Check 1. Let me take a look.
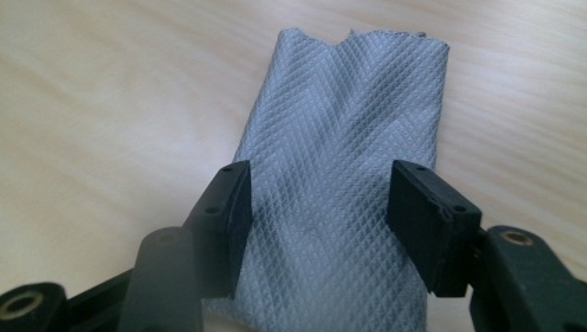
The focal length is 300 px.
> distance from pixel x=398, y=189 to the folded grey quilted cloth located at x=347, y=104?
4.2 cm
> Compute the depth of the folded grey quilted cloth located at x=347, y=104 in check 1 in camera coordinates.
11.5 cm
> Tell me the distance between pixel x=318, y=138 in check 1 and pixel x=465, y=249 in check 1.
5.8 cm
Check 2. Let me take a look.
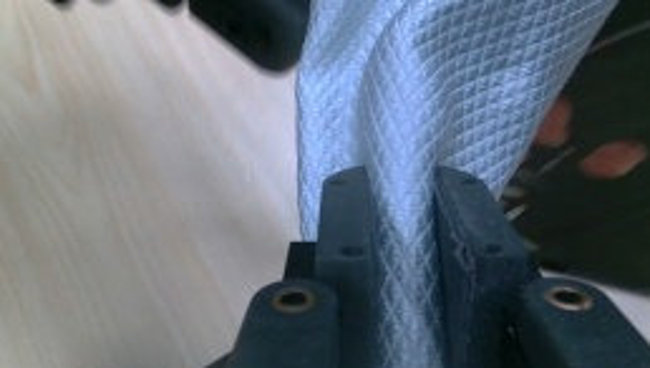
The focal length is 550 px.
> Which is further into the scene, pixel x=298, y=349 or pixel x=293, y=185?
pixel x=293, y=185
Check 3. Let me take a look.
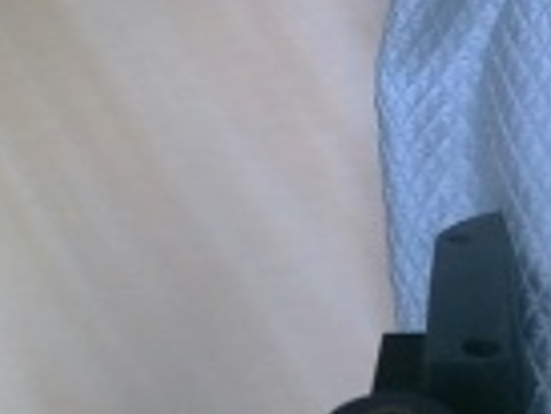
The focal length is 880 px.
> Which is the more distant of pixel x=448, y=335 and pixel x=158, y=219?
pixel x=158, y=219
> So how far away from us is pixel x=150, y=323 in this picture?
15.9 cm
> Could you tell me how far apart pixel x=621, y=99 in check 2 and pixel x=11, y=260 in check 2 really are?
26.1 cm
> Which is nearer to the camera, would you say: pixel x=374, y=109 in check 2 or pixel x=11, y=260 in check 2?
pixel x=374, y=109 in check 2
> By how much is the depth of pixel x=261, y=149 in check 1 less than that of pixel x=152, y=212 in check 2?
15.8 cm
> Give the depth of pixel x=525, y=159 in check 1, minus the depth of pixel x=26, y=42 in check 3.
-6.6 cm
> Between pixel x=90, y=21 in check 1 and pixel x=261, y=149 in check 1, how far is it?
13.1 cm
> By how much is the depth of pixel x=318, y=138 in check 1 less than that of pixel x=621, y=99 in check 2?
4.5 cm
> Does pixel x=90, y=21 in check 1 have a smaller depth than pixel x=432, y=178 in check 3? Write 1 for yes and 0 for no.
0
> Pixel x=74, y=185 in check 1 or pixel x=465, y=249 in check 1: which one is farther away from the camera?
pixel x=74, y=185 in check 1
